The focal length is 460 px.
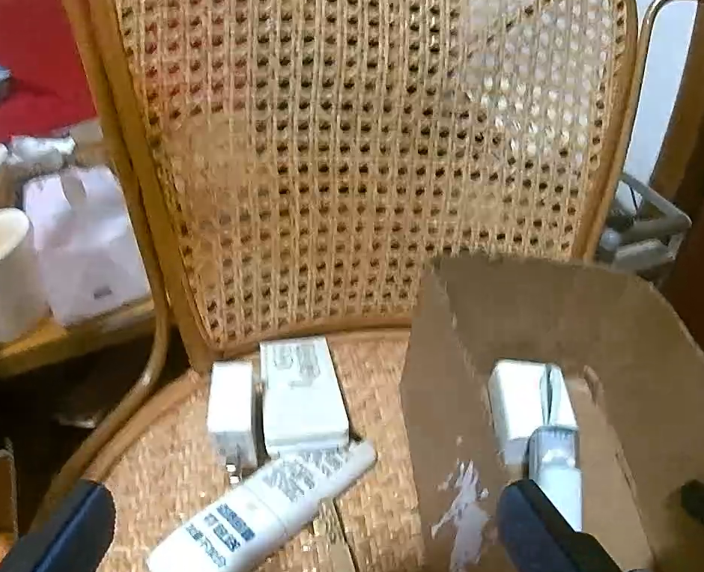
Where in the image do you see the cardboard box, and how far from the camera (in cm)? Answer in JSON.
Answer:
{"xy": [471, 461], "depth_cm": 17.9}

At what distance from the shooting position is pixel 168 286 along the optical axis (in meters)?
0.291

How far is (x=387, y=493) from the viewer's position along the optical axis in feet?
0.831

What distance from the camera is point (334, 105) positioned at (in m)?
0.276

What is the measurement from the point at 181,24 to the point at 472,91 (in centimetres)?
18.8

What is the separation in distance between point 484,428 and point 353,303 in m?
0.197

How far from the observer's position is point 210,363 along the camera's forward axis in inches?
12.67

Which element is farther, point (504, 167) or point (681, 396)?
point (504, 167)

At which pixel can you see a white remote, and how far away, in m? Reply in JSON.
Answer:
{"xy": [261, 521], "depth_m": 0.211}

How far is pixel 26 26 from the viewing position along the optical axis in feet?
3.453

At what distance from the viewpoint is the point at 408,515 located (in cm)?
24.1

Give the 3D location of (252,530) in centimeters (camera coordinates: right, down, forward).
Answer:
(-4.9, 12.3, 20.6)

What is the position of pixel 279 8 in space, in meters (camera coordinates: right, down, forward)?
(-0.038, -0.168, 0.239)

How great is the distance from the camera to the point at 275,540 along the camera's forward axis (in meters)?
0.211

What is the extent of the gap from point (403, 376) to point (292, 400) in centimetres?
7.7

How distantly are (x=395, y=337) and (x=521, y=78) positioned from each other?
0.225 metres

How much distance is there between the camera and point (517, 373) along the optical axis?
29.3cm

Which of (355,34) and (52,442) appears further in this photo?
(52,442)

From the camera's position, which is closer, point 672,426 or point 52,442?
point 672,426
